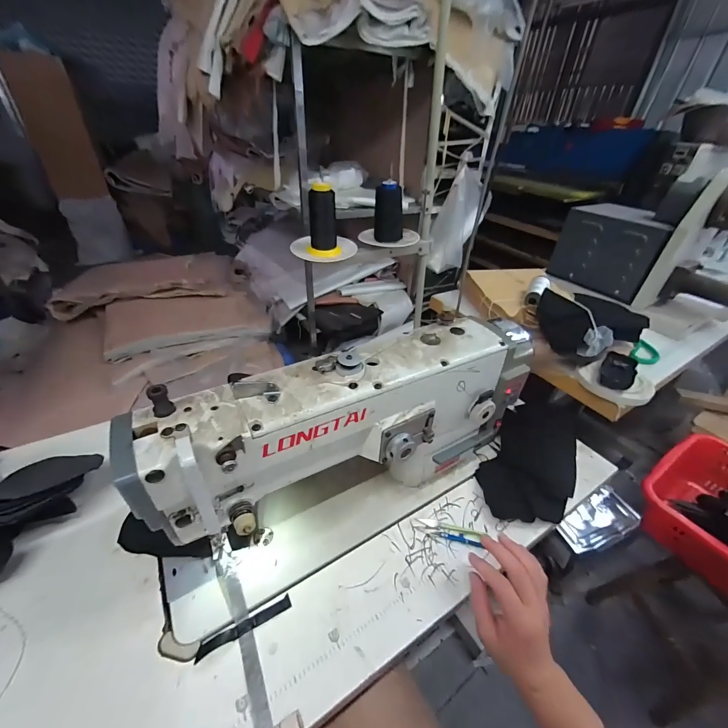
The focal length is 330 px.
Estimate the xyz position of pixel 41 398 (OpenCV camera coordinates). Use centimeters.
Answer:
(-148.1, 16.3, 151.6)

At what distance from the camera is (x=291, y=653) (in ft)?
1.120

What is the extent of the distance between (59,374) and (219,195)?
4.144ft

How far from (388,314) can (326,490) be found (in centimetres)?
131.2

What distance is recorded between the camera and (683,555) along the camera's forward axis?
667 millimetres

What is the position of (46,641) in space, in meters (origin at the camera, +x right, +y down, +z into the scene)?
(-0.333, 0.291, 0.342)

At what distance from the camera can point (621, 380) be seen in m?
0.567

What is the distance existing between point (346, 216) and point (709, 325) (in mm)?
1193

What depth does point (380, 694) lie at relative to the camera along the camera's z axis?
16.63 inches

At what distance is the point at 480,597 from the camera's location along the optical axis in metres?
0.359

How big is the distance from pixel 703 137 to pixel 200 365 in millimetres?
2638

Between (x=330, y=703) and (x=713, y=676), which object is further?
(x=713, y=676)

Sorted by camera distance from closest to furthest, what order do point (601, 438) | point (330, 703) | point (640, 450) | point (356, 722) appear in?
point (330, 703)
point (356, 722)
point (640, 450)
point (601, 438)

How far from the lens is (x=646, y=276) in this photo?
802 mm

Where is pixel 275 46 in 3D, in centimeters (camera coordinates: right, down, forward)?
(-25.8, -92.6, 97.2)

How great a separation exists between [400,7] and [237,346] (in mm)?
1268

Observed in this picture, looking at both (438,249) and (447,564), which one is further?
(438,249)

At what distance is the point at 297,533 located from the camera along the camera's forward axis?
44.4cm

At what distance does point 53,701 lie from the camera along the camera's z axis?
0.309 m

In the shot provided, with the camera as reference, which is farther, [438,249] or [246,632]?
[438,249]

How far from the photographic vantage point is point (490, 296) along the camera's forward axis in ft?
2.607

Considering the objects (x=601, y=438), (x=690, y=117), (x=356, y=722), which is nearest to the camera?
(x=356, y=722)

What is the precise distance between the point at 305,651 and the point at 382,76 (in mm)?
2246
